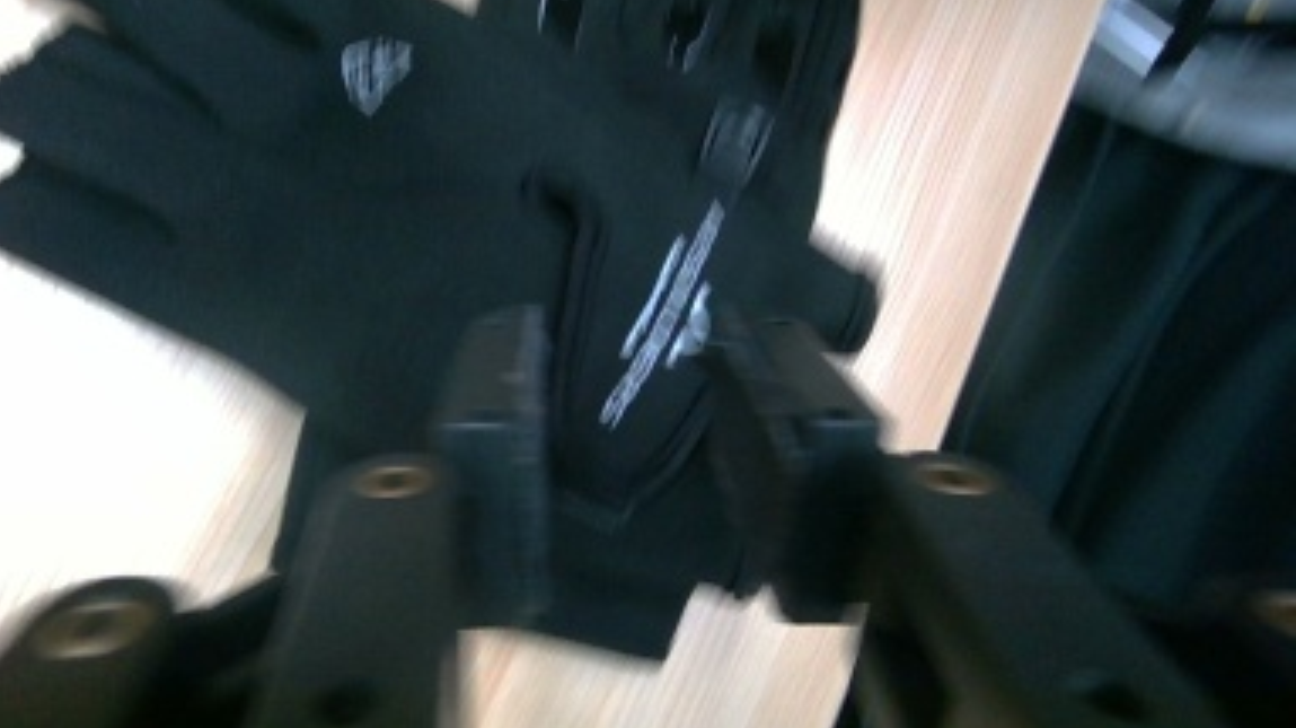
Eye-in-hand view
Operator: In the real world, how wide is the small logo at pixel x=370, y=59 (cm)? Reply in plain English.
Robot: A gripper closing on the small logo at pixel x=370, y=59 needs an opening of about 1.3 cm.
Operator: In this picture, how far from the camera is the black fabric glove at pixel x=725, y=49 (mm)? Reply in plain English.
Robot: The estimated depth of the black fabric glove at pixel x=725, y=49 from the camera is 180 mm.
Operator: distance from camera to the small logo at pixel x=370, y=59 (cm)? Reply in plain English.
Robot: The small logo at pixel x=370, y=59 has a depth from the camera of 16.0 cm.
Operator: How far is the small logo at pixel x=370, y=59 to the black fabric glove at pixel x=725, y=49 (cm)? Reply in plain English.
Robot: The direct distance between the small logo at pixel x=370, y=59 and the black fabric glove at pixel x=725, y=49 works out to 8.5 cm.
